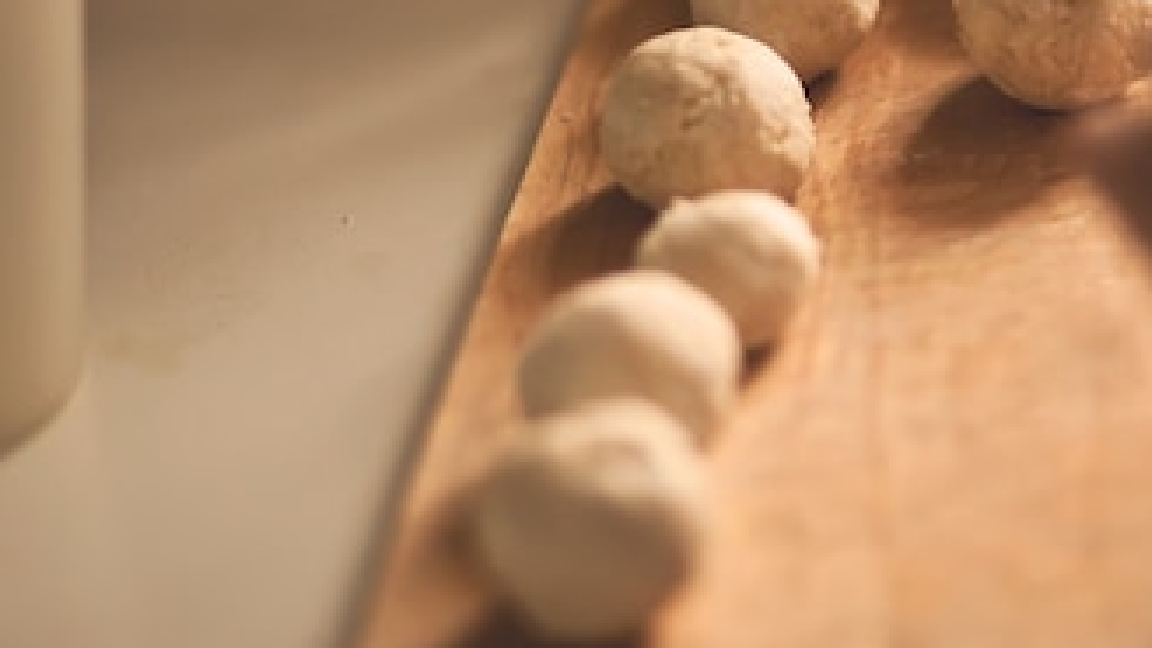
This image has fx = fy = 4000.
the round dough ball at pixel (593,520) depth estimate (centimeters): 54.9
the surface at (222,218) depth (centimeters): 65.5
estimated 3D distance, the surface at (12,57) to the round dough ball at pixel (593,520) (centimeters): 11.1
camera-to-surface at (940,481) distance (centimeters): 58.4
the surface at (12,57) distance from viewpoint (centimeters): 57.6
